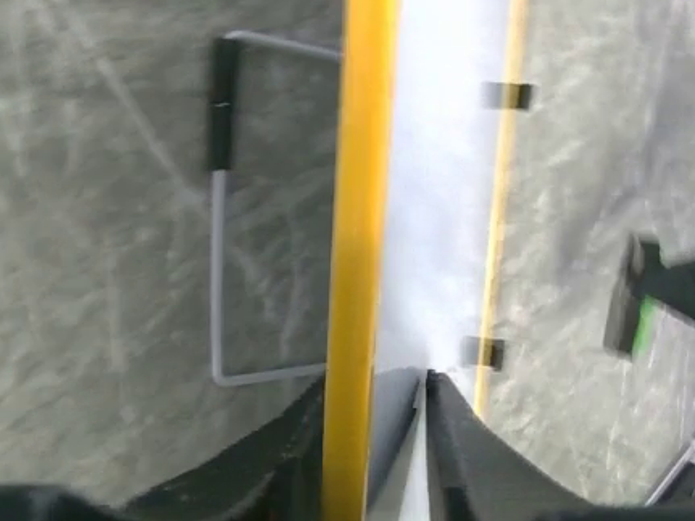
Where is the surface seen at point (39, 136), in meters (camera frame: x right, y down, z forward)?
(-0.108, -0.043, 0.238)

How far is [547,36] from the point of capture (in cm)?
39.2

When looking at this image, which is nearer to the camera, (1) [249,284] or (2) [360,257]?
(2) [360,257]

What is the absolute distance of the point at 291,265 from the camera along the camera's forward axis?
0.31m

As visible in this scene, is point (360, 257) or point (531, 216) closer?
point (360, 257)

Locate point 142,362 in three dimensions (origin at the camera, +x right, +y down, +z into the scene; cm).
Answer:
(-8.5, 4.3, 27.0)

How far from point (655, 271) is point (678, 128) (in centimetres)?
21.6

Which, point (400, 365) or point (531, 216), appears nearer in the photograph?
point (400, 365)

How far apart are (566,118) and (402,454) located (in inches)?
13.56

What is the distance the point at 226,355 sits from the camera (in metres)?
0.29

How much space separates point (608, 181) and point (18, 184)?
38.2 cm

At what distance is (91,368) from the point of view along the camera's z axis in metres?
0.26

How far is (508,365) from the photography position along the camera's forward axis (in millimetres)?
419

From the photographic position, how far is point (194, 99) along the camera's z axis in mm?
268

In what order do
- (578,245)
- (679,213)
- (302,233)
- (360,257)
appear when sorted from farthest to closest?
1. (679,213)
2. (578,245)
3. (302,233)
4. (360,257)

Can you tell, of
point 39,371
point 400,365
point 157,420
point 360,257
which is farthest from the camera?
point 157,420

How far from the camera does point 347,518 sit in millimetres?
93

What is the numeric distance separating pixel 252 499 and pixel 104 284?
199mm

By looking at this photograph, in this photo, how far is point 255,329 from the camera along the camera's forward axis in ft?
0.98

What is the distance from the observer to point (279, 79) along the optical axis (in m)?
0.29

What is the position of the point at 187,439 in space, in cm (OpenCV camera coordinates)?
(-7.2, 8.1, 28.7)

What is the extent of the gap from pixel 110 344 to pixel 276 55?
14.1 centimetres

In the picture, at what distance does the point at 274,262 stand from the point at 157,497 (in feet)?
0.75
